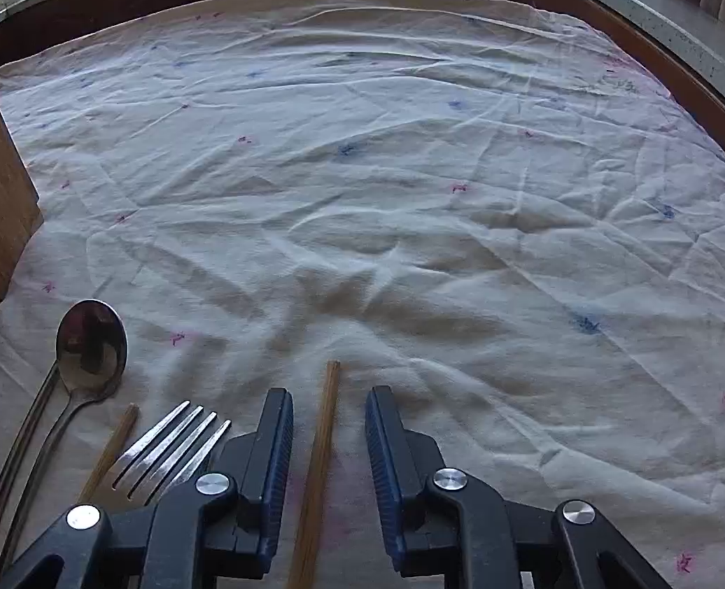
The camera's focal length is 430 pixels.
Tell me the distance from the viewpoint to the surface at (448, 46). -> 28.8 centimetres
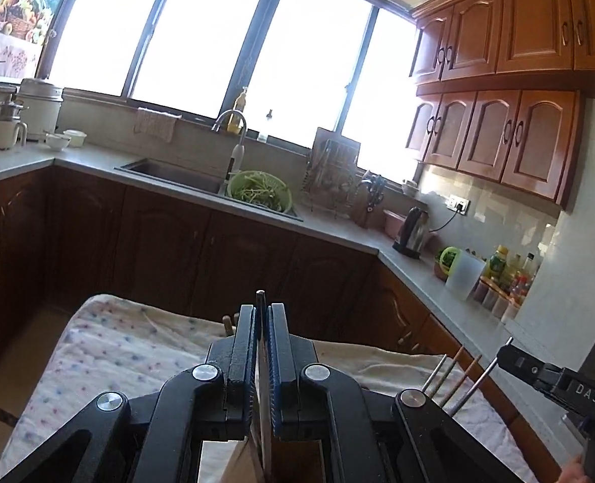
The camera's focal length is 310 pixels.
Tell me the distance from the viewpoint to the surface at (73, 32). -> 127.0 centimetres
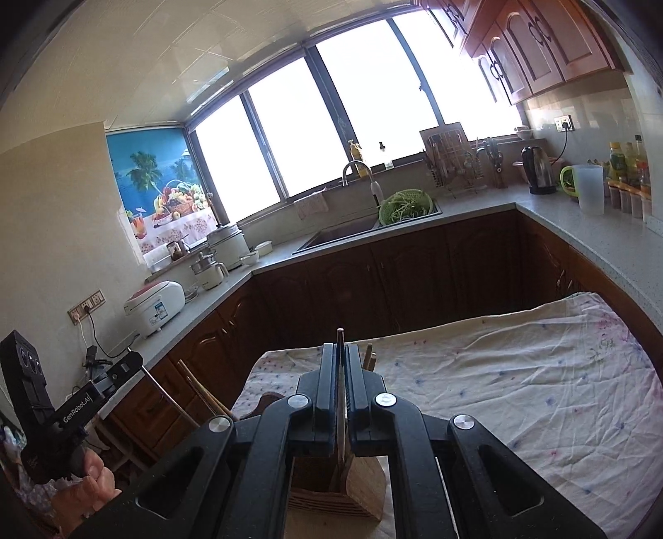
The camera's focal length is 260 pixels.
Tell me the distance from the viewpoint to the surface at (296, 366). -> 53.5 centimetres
